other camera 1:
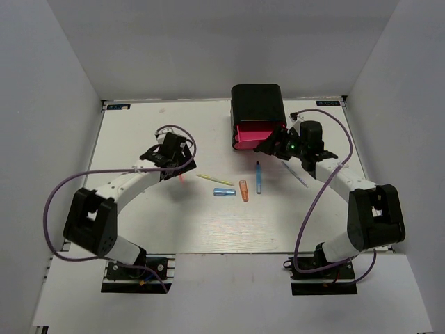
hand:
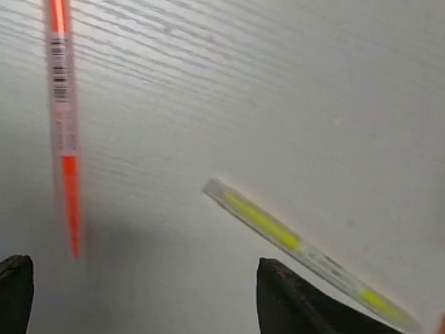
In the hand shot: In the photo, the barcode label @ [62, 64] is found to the left of the gripper.
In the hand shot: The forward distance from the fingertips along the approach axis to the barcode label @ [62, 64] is 91 millimetres.
